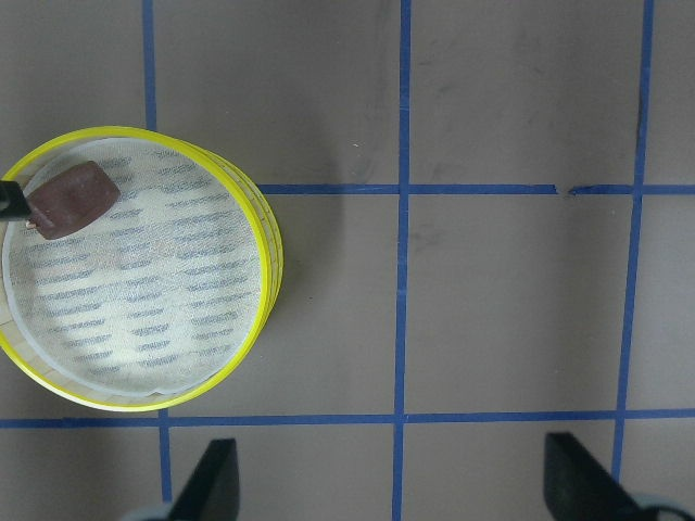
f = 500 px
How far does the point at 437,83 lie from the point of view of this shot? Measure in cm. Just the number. 48.2
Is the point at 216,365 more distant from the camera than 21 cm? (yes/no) yes
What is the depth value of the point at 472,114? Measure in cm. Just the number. 48.8
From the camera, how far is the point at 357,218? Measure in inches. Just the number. 19.5
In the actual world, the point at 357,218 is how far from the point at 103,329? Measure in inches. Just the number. 9.7
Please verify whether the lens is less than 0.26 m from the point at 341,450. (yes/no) no
